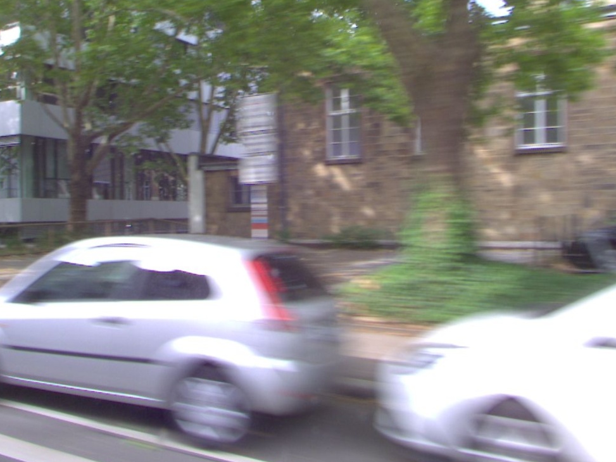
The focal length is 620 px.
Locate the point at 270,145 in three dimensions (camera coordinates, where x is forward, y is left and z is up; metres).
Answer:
(9.96, 0.62, 1.32)

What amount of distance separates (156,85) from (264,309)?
74.7 feet

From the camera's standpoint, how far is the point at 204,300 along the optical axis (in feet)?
14.6

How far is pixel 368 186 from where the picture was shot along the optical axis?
80.4 feet

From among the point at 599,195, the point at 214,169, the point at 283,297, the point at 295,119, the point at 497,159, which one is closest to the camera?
the point at 283,297

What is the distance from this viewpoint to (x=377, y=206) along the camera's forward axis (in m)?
24.4

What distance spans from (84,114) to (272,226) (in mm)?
8859

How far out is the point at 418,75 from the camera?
908cm

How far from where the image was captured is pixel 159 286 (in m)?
4.80

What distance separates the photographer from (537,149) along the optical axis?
21.9 m

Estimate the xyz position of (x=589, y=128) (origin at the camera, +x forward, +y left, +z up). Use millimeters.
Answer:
(21026, -9115, 3220)

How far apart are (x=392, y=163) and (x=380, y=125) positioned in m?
1.51

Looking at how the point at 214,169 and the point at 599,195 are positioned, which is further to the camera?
the point at 214,169

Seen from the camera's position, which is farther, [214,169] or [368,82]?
[214,169]

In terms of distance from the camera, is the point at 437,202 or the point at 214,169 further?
the point at 214,169

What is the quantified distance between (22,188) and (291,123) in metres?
14.6

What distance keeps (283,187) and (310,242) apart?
3.33 m

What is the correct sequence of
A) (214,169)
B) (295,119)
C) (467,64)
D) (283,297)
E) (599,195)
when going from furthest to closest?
(214,169) > (295,119) > (599,195) > (467,64) > (283,297)

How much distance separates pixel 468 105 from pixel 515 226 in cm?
1467

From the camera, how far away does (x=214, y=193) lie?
27.9 metres

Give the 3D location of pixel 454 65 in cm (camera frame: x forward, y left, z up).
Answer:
(836, -192, 210)

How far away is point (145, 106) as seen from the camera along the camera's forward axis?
25217 millimetres

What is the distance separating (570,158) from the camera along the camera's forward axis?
21326mm
